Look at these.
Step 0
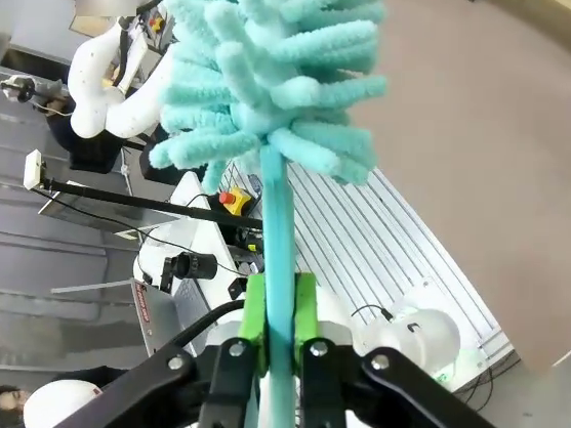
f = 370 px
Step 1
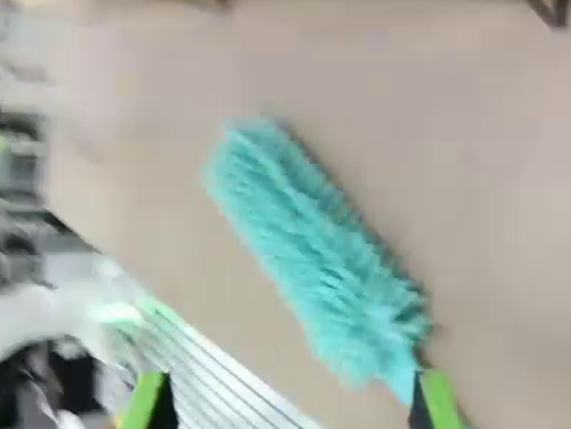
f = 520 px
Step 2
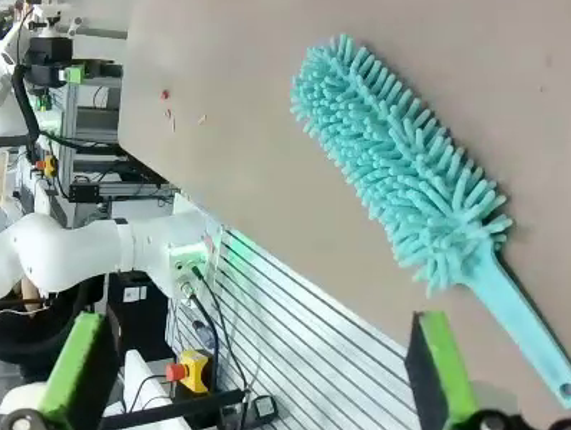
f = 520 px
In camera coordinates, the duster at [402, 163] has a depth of forty-six centimetres.
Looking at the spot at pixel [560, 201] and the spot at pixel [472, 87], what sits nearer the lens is the spot at pixel [560, 201].
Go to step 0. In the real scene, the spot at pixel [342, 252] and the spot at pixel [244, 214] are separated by thirty-nine centimetres, point to point.
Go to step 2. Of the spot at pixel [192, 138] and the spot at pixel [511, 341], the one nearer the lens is the spot at pixel [511, 341].
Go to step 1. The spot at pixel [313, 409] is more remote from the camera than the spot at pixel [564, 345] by eighteen centimetres.
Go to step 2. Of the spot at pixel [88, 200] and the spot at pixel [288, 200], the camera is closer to the spot at pixel [288, 200].
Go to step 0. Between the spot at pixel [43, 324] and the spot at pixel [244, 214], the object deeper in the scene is the spot at pixel [43, 324].
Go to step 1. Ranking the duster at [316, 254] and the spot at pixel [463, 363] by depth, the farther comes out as the duster at [316, 254].
